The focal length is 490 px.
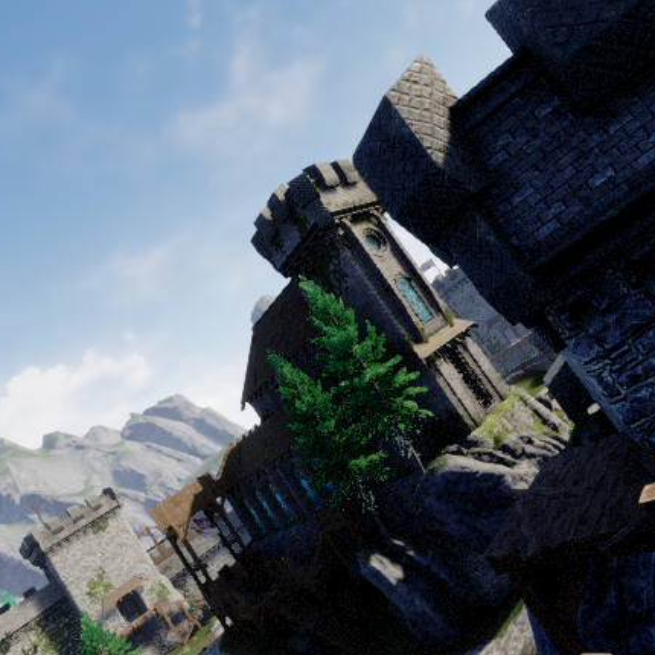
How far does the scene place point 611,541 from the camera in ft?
17.5

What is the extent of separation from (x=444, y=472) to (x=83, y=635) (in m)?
45.1

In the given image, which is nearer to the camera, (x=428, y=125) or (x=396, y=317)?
(x=428, y=125)

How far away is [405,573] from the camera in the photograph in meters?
28.2

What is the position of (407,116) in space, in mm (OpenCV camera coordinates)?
(1114, -2850, 6571)

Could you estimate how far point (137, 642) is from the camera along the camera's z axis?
217ft

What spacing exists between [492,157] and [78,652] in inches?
3171

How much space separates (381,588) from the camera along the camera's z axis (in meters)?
28.0

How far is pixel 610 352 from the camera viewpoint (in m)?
6.70

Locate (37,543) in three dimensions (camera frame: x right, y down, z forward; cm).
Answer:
(-3644, 2749, 6553)

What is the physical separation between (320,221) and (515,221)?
26198 mm

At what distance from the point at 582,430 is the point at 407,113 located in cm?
784

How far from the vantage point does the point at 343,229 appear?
109 ft

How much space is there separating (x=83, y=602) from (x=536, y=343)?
226ft

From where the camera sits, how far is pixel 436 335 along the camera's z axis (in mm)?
32613

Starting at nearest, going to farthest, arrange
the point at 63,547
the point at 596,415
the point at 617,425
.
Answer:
the point at 617,425 < the point at 596,415 < the point at 63,547

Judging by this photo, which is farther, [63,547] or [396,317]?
[63,547]

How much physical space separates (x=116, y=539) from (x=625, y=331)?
255 ft

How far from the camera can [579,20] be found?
227 inches

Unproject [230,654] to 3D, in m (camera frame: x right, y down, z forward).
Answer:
(-7.68, 26.74, 40.29)

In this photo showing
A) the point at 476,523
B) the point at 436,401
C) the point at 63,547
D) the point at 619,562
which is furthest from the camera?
the point at 63,547

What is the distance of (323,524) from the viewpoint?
111 feet

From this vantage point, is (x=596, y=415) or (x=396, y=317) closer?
(x=596, y=415)
